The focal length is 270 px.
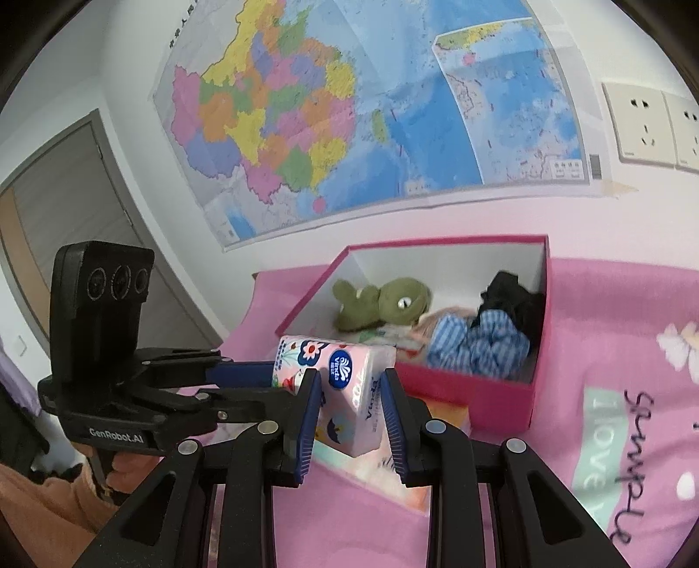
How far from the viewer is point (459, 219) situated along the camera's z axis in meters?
0.32

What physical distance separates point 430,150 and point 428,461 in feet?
1.04

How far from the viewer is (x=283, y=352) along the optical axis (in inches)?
5.93

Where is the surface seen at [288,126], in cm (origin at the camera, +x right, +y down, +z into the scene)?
(-9.9, -28.7, 35.1)

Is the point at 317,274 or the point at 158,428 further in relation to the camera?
the point at 317,274

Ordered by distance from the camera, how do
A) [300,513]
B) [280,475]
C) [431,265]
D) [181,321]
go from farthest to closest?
[181,321]
[431,265]
[300,513]
[280,475]

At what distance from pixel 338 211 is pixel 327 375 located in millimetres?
356

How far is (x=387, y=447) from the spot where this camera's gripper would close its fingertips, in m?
0.09

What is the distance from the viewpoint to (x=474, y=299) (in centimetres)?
32.7

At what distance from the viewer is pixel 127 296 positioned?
131mm

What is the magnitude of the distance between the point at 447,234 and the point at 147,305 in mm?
1446

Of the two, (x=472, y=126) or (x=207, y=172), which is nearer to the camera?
(x=472, y=126)

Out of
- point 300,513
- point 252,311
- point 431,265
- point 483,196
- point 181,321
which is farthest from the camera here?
point 181,321

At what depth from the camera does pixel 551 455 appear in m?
0.15

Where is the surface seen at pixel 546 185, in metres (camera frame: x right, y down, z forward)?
(0.215, -0.134, 0.216)

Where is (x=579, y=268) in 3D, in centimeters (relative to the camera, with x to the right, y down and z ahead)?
(26.6, -4.5, 22.9)

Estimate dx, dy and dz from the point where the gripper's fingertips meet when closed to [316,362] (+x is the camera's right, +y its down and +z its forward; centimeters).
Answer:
(-1.8, -1.0, 0.1)

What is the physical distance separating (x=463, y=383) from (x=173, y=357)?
0.674ft

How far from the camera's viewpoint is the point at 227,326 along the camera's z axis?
140.5 centimetres

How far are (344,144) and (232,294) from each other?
2.773 feet

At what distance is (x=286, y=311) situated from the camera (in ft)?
1.85

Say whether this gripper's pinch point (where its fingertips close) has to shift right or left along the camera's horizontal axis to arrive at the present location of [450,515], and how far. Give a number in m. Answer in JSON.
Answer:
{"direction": "right", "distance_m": 0.020}

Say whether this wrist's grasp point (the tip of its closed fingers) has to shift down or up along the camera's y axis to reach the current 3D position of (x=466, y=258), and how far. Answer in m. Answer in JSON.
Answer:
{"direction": "up", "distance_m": 0.095}

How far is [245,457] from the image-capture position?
0.203 ft

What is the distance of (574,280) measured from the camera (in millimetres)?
234

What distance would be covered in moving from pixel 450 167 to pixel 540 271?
0.522 ft

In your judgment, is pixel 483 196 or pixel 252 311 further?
pixel 252 311
